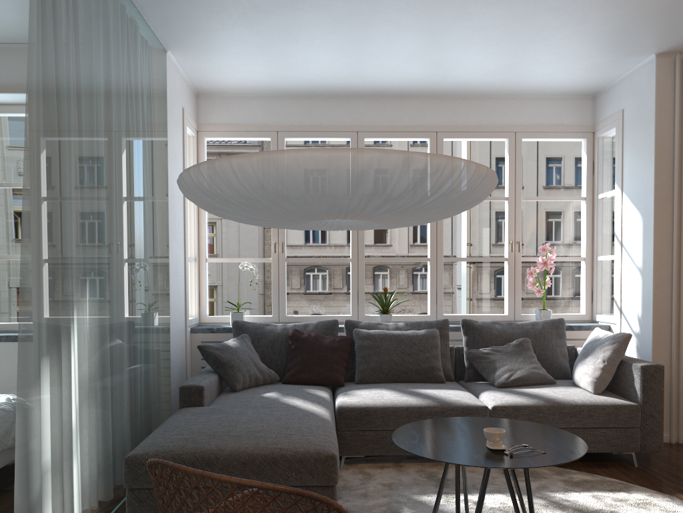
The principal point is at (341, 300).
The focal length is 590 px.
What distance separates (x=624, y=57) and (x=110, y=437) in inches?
167

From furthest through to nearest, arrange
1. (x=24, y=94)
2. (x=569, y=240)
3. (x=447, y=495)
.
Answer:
(x=569, y=240) > (x=447, y=495) > (x=24, y=94)

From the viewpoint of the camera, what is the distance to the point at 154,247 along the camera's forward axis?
3.79 metres

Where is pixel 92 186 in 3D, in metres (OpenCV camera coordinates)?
(-1.18, -0.54, 2.78)

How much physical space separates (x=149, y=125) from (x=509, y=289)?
3223 mm

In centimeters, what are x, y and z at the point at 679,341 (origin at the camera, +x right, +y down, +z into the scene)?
(245, 30, 428)

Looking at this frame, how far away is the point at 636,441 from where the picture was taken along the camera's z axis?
12.1 feet

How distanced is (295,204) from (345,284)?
58195 millimetres

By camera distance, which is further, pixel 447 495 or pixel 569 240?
pixel 569 240

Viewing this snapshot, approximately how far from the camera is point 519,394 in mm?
3883

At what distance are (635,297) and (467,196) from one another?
271 centimetres

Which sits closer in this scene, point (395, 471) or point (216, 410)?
point (216, 410)

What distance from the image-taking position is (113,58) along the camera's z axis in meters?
3.08

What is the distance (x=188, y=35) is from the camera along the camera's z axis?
3.86 m

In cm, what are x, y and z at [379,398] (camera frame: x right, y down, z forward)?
(25, 63, 379)

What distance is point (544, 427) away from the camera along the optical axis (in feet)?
9.30

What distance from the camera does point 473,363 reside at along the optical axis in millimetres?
4360

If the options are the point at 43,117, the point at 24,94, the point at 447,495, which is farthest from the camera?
the point at 447,495

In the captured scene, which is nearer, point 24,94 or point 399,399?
point 24,94

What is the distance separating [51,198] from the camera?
236 centimetres

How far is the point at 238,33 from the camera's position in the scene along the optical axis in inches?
150

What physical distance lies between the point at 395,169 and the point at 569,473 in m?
2.42

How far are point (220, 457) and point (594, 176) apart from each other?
4132 millimetres
